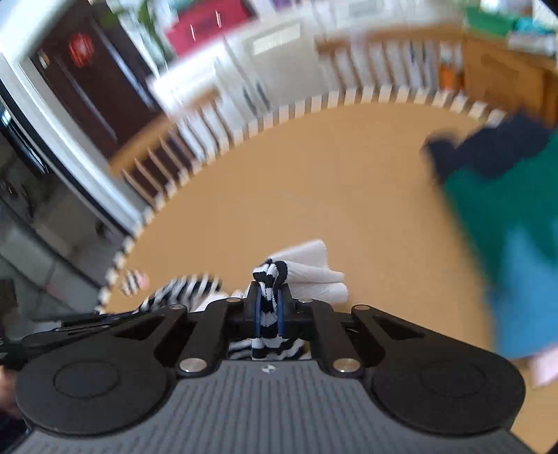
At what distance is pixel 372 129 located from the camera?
49.1 centimetres

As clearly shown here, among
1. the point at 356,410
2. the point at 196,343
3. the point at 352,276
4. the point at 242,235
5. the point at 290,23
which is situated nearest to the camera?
the point at 356,410

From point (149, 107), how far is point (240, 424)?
2101 millimetres

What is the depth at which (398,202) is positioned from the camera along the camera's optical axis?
0.357m

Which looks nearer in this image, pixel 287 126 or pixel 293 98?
pixel 287 126

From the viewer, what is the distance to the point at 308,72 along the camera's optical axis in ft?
3.570

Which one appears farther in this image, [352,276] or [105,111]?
[105,111]

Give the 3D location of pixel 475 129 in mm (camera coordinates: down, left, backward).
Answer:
(-205, -388, -370)

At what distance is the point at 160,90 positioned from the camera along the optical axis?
1100mm

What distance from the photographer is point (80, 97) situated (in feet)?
4.667

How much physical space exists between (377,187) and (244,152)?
381 millimetres

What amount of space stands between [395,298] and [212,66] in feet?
4.120

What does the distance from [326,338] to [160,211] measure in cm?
68.2

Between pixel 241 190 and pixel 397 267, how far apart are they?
360 mm

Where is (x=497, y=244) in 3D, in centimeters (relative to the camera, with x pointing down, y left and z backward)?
(1.1, -22.5, -19.4)

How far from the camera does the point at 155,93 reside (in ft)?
3.637

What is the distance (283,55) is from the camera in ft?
3.348

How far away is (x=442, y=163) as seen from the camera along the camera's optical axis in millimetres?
295

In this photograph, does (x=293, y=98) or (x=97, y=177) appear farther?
(x=97, y=177)

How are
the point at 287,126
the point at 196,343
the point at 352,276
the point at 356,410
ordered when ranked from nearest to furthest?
the point at 356,410
the point at 196,343
the point at 352,276
the point at 287,126

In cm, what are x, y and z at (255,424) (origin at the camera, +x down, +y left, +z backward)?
(3.6, 0.4, -3.9)

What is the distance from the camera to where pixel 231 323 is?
9.0 cm

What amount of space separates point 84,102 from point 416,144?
2.298 metres
